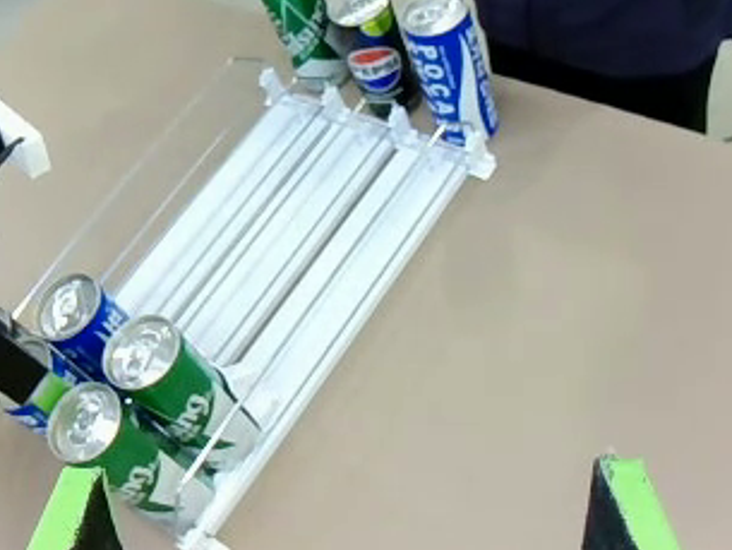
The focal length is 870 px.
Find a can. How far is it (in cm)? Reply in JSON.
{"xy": [435, 22], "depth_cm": 62.1}
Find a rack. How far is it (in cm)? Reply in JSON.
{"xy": [291, 210], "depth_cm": 77.8}
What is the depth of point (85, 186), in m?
0.97
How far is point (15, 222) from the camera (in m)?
1.00
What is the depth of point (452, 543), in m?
0.54
